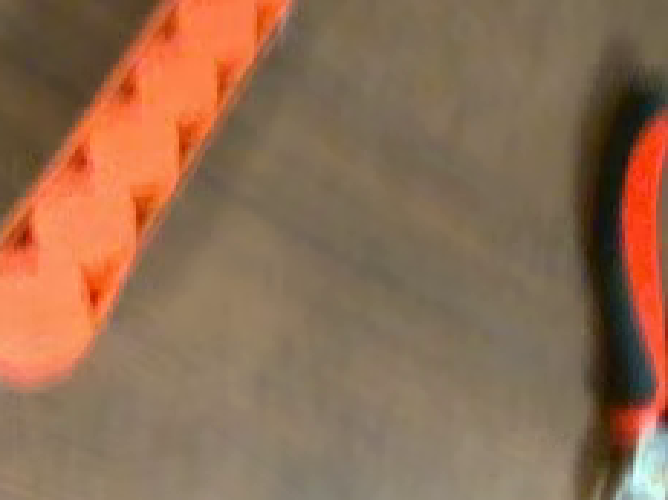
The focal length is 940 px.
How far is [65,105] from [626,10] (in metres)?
0.130

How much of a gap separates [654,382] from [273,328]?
8.9 centimetres

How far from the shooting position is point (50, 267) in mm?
153

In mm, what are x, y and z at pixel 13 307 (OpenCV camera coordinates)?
(-47, 9, 151)

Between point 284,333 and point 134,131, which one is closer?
point 134,131

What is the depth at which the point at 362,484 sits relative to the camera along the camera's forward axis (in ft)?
0.636

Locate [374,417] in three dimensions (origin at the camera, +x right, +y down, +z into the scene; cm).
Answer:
(0.9, 3.5, 19.5)

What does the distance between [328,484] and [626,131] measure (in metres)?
0.105

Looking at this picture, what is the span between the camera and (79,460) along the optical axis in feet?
0.574

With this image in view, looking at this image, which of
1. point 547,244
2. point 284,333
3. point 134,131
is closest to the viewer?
point 134,131

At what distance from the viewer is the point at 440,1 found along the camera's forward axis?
0.205 metres

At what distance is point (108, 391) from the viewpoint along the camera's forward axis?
0.581ft

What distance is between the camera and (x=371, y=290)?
7.73 inches

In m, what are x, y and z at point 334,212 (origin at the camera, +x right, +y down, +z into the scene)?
(0.001, -0.007, 0.194)

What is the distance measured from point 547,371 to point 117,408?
94 millimetres

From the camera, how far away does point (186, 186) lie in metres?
0.183

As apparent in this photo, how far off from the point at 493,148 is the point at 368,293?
44 millimetres

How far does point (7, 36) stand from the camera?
174 mm

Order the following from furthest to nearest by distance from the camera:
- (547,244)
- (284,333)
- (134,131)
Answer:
(547,244) > (284,333) > (134,131)

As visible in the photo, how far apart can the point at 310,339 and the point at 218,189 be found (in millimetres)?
34

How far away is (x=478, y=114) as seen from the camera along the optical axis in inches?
8.16

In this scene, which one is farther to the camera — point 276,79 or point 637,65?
point 637,65
